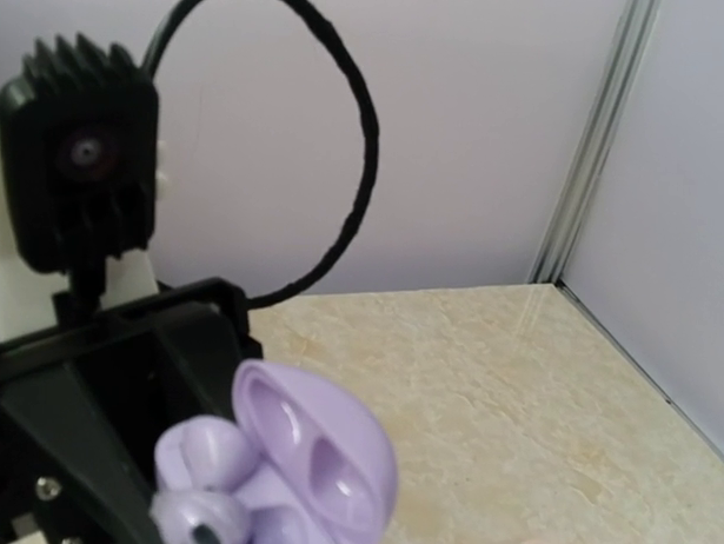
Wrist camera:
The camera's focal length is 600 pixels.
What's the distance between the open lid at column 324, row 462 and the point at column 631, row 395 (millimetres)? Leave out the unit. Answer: 653
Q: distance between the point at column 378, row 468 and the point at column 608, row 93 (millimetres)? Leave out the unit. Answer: 789
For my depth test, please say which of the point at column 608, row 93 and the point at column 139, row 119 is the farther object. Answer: point at column 608, row 93
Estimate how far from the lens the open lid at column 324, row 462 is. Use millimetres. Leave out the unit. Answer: 110
